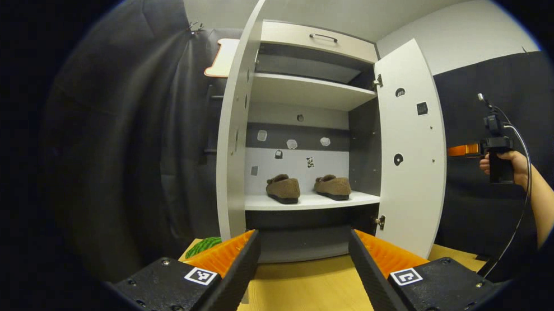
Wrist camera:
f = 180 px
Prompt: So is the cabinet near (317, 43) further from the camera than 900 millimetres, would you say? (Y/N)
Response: N

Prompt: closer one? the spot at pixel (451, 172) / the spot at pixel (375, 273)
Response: The spot at pixel (375, 273)

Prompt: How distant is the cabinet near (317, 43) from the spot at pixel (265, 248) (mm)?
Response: 847 millimetres

